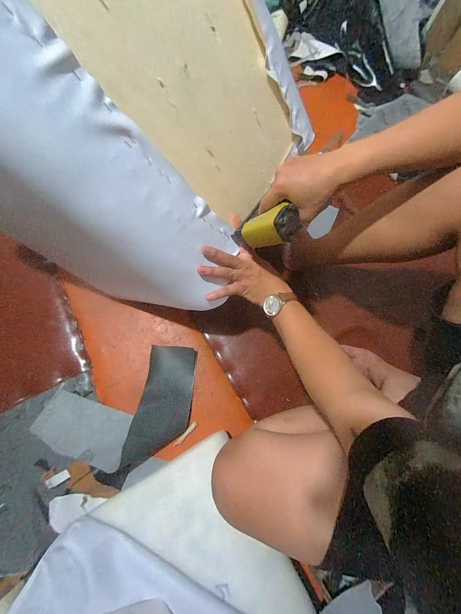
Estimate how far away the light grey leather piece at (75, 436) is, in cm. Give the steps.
Endpoints: (30, 426), (120, 461)
Actual size ≈ 21.2 cm
Size in the image = √((120 − 30)² + (461 − 426)²) = 97 px
Focal length ≈ 250 px
Distance = focal length × actual size ÷ size in the image = 250 × 21.2 ÷ 97 = 54.6 cm
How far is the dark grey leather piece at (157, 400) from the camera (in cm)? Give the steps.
Endpoints: (169, 346), (133, 467)
Actual size ≈ 28.9 cm
Size in the image = √((169 − 133)² + (467 − 346)²) = 126 px
Distance = focal length × actual size ÷ size in the image = 250 × 28.9 ÷ 126 = 57.3 cm
